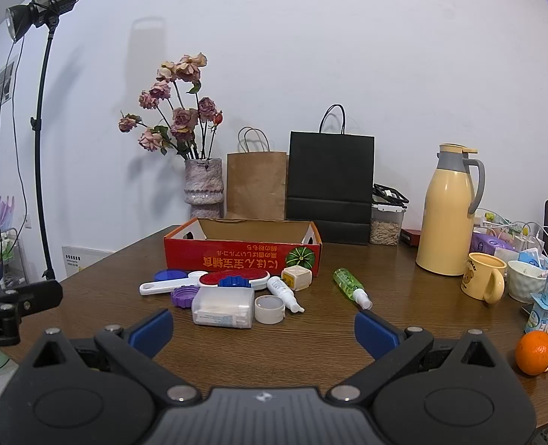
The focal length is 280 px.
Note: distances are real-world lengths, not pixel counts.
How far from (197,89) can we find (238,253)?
458 mm

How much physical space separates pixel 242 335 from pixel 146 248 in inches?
18.63

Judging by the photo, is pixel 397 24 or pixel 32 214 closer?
pixel 397 24

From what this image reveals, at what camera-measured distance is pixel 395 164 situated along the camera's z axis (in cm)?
86.4

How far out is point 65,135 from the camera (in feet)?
3.460

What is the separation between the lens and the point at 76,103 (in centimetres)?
101.0

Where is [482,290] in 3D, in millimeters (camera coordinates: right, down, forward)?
(426, 127, 436)

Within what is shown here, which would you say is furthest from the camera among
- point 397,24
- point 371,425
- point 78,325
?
point 397,24

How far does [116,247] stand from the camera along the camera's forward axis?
44.08 inches

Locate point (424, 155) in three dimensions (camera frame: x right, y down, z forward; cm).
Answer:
(51.6, -23.9, 83.7)

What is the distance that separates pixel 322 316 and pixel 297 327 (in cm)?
5.2

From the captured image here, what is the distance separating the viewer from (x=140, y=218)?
1065 mm

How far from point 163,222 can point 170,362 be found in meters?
0.845

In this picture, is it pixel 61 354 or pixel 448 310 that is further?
pixel 448 310

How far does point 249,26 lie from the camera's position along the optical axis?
2.747ft

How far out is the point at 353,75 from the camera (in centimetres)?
82.4

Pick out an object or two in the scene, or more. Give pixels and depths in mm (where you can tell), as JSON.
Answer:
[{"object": "red cardboard box", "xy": [242, 259], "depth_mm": 559}, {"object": "small white bottle", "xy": [285, 294], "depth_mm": 432}, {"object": "green spray bottle", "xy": [350, 285], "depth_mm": 466}, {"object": "orange", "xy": [533, 351]}, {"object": "white translucent case", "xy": [223, 307], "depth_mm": 365}, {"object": "white scoop", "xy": [169, 285], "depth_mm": 451}]

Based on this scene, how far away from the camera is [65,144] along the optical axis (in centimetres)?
106.4
